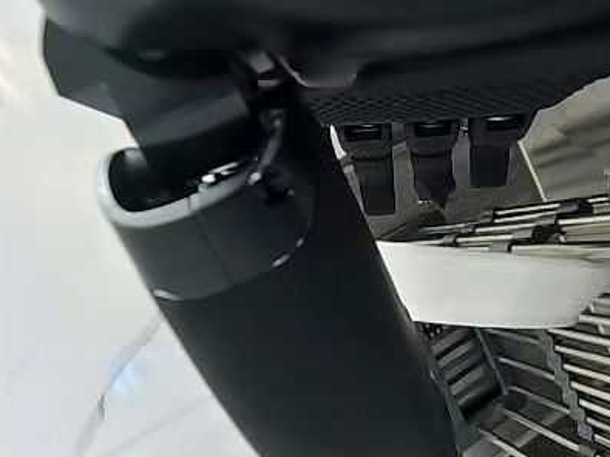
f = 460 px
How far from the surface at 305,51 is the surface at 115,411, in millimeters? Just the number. 468
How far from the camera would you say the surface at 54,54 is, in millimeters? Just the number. 51
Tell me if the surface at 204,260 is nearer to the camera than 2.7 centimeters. No
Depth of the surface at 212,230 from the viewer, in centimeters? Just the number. 5.2
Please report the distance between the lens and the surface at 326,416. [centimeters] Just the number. 6.4
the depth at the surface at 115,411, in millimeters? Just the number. 445
